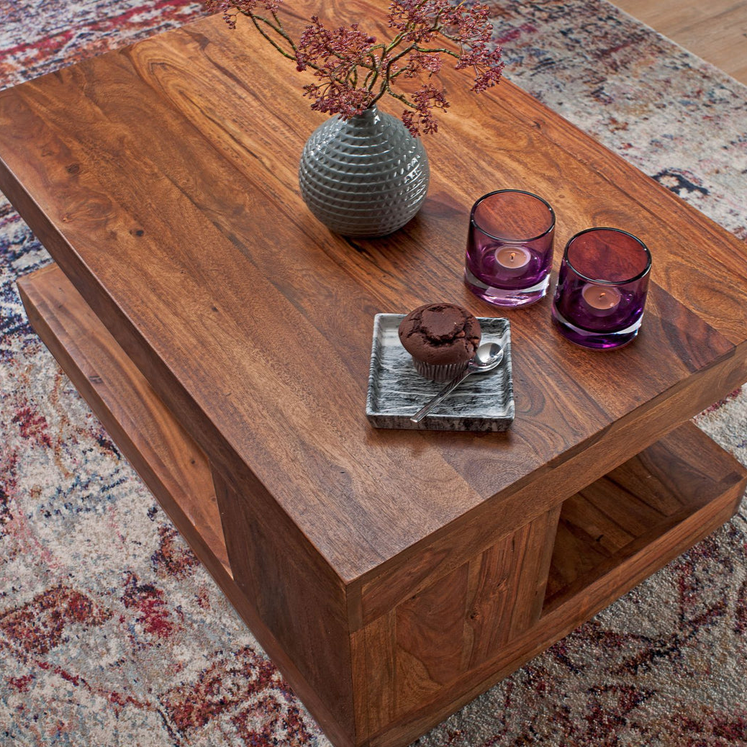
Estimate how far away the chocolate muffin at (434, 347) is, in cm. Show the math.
Edge pixels: (398, 337), (480, 337)
Real size parallel to the image plane ≈ 8.5 cm
Size in the image = 480 − 398 = 82 px
Focal length ≈ 970 px
Depth = focal length × real size ÷ size in the image = 970 × 8.5 ÷ 82 = 100.5 cm
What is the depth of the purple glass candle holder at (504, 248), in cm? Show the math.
Edge pixels: (509, 189), (509, 307)
Real size parallel to the image plane ≈ 13.6 cm
Size in the image = 307 − 189 = 118 px
Depth = focal length × real size ÷ size in the image = 970 × 13.6 ÷ 118 = 111.8 cm
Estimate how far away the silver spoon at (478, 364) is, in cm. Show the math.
Edge pixels: (494, 341), (415, 423)
Real size parallel to the image plane ≈ 12.2 cm
Size in the image = √((494 − 415)² + (423 − 341)²) = 114 px
Depth = focal length × real size ÷ size in the image = 970 × 12.2 ÷ 114 = 103.8 cm
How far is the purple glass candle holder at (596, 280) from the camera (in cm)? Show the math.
Edge pixels: (601, 227), (601, 349)
Real size parallel to the image plane ≈ 13.5 cm
Size in the image = 349 − 227 = 122 px
Depth = focal length × real size ÷ size in the image = 970 × 13.5 ÷ 122 = 107.3 cm
